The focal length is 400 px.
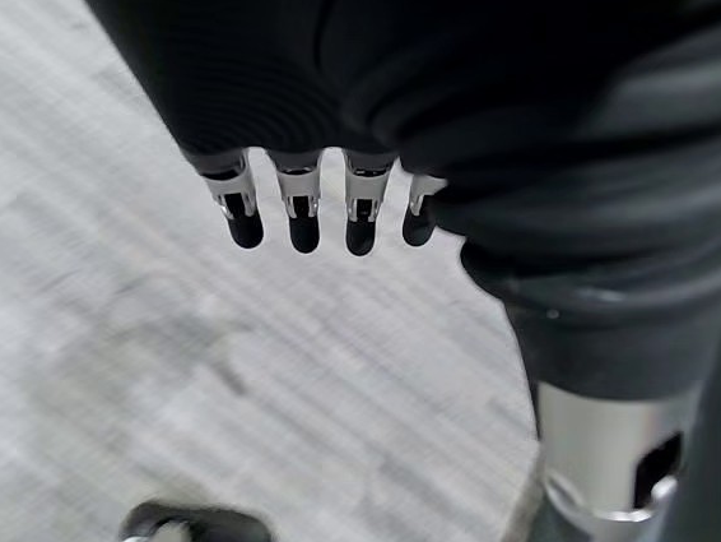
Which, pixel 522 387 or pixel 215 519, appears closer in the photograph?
pixel 215 519

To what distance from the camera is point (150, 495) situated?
500 millimetres

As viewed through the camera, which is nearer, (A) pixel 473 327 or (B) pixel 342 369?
(B) pixel 342 369

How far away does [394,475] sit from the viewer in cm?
59.7

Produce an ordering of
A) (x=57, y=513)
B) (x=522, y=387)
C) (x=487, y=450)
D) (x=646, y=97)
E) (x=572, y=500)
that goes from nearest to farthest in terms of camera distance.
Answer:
1. (x=646, y=97)
2. (x=572, y=500)
3. (x=57, y=513)
4. (x=487, y=450)
5. (x=522, y=387)

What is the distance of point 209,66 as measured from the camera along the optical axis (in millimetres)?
67

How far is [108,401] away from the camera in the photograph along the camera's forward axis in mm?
517

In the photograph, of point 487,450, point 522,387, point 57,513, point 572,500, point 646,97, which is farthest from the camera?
point 522,387

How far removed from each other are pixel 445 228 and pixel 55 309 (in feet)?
2.075

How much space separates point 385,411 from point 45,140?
65.5 cm

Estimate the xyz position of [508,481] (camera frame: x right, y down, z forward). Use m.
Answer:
(0.248, 0.353, 0.651)

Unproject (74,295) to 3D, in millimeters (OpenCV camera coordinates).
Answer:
(-397, 34, 542)

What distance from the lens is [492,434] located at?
0.665m

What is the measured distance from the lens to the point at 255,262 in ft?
2.063

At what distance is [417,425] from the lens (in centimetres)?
63.0

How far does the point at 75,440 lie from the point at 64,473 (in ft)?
0.134

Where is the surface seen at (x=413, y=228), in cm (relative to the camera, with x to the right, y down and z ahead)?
(2.1, -1.7, 16.3)

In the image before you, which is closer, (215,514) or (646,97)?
(646,97)

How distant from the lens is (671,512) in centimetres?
56.2

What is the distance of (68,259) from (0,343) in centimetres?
13.5

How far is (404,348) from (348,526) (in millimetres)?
279

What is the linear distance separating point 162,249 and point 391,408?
431mm

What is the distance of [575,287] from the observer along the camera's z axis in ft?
0.166
